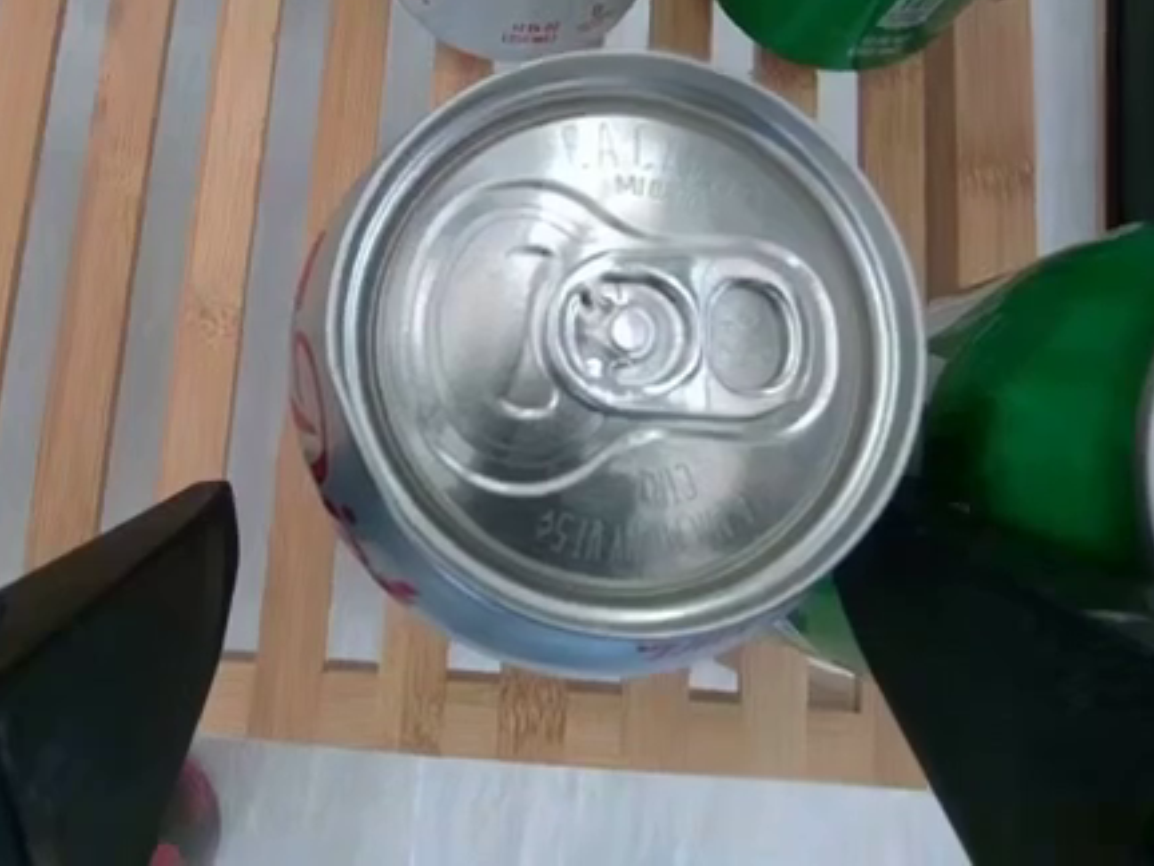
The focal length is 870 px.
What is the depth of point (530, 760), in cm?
18.7
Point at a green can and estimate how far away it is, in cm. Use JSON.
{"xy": [1059, 412], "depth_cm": 9.1}
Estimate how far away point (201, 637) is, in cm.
9.3
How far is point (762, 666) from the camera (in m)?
0.192
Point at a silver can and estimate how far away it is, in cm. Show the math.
Pixel: (613, 362)
Endpoints: (383, 586), (827, 142)
Span in pixels = √((827 - 383)² + (586 - 142)²) = 628 px
True span ≈ 6.3 cm
Distance from the camera = focal length · true span / span in pixels = 870 · 6.3 / 628 = 8.7 cm
